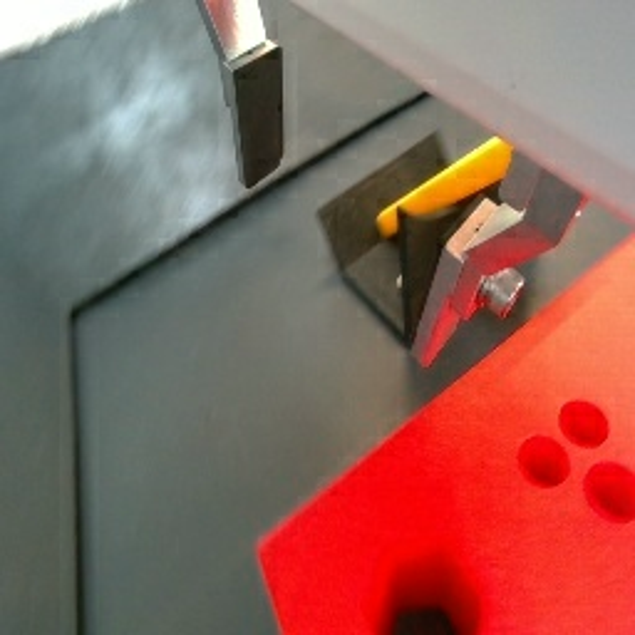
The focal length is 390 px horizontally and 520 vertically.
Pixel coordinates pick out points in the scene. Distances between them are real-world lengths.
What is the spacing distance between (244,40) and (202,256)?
0.804 ft

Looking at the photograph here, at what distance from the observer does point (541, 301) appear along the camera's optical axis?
24.2 centimetres

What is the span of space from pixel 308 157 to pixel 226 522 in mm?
300

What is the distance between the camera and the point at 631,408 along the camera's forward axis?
0.14 metres

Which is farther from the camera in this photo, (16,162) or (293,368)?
(16,162)

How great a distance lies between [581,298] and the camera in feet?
0.56

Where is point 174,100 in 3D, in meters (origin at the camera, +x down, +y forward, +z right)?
(-0.168, 0.394, -0.138)

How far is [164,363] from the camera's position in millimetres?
292

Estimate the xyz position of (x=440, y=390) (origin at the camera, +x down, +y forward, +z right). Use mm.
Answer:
(30, 222, 74)

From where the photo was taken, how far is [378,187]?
306 millimetres

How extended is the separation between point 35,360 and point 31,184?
0.15m

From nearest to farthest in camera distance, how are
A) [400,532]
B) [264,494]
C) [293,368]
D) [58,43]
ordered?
1. [400,532]
2. [264,494]
3. [293,368]
4. [58,43]

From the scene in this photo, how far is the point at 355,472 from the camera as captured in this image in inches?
5.86

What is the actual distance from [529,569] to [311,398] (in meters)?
0.14

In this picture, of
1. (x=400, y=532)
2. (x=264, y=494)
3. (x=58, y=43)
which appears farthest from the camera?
(x=58, y=43)

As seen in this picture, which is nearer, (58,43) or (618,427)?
(618,427)

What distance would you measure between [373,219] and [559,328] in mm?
162

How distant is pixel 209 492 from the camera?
0.22 metres

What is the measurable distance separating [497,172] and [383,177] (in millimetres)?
129

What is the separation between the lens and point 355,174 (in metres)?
0.39

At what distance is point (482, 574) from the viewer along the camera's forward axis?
11.9 cm

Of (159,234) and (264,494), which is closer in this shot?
(264,494)

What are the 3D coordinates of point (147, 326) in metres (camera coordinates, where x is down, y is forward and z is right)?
(0.004, 0.325, -0.136)
